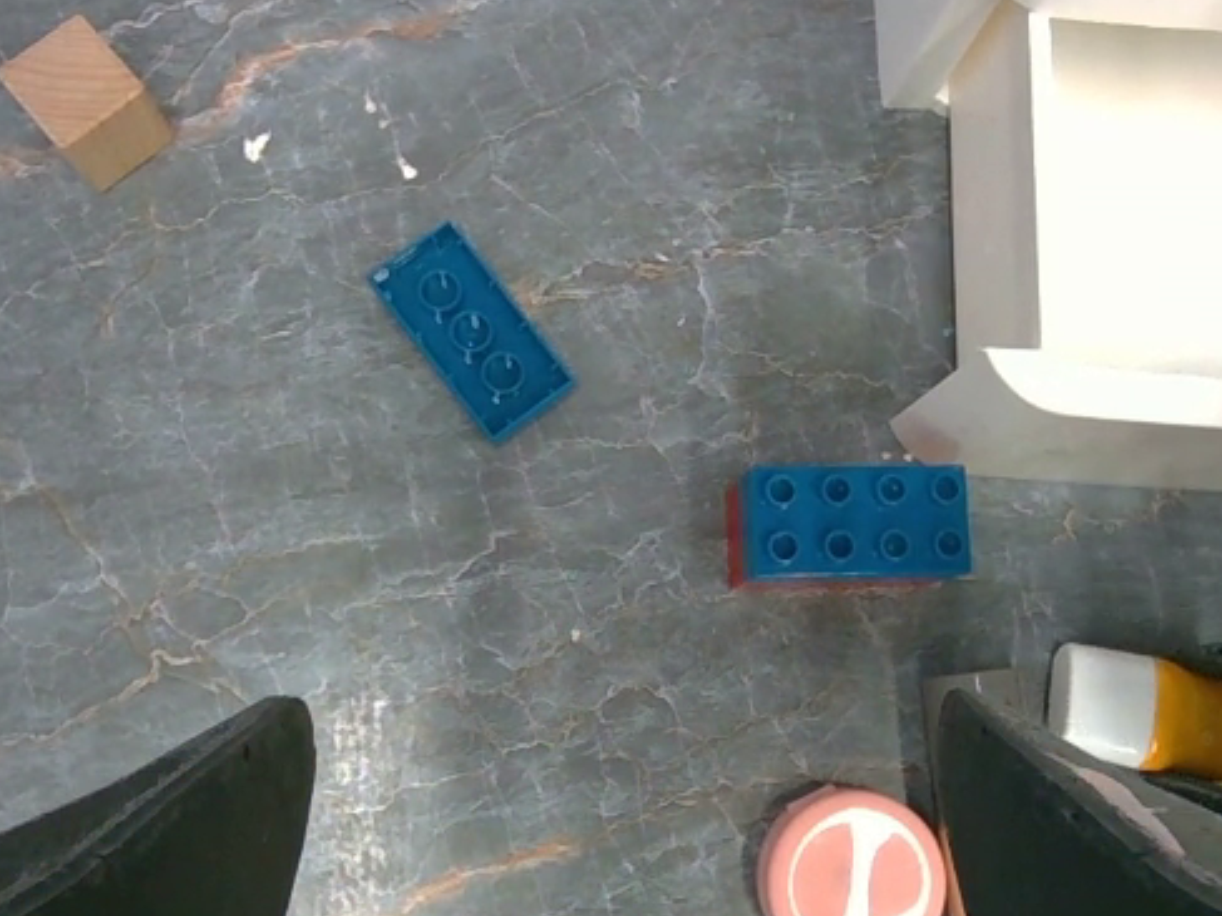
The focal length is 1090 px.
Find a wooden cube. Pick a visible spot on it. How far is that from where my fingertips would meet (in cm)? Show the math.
Where the fingertips would meet: pixel (619, 721), depth: about 14.9 cm
Wooden cube: pixel (81, 94), depth: about 30.7 cm
Ahead = object depth - fingertip depth = 30.7 - 14.9 = 15.8 cm
Right of the fingertips: about -15.6 cm
Down from the fingertips: about -15.9 cm
Total distance = sqrt(ahead^2 + right^2 + down^2) = sqrt(15.8^2 + (-15.6)^2 + (-15.9)^2) = 27.3 cm
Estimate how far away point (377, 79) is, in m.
0.346
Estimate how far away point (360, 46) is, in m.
0.347
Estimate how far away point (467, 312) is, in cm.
33.1
